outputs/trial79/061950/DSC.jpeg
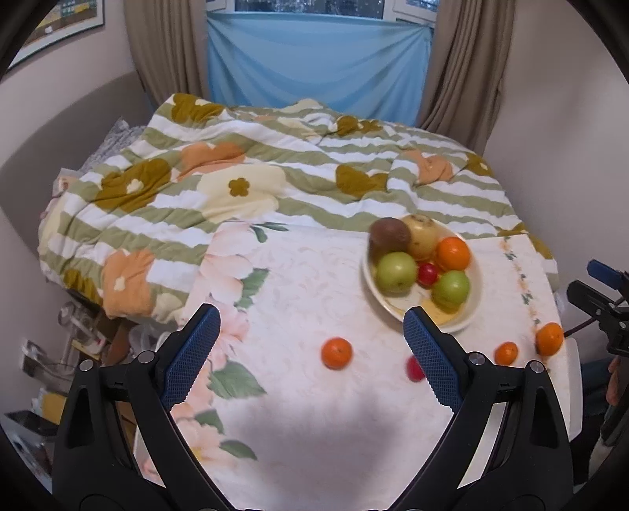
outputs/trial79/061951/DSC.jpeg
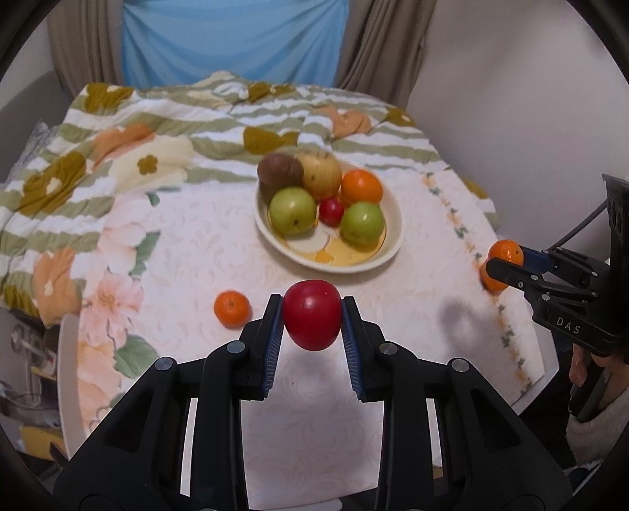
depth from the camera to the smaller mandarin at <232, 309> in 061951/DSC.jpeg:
8 inches
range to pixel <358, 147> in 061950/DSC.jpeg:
37 inches
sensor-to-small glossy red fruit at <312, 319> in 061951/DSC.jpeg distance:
4 inches
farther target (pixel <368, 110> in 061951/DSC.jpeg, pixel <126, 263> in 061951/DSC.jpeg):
pixel <368, 110> in 061951/DSC.jpeg
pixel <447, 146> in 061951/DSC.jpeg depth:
39 inches
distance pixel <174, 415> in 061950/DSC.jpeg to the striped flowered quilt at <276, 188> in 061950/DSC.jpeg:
25 inches
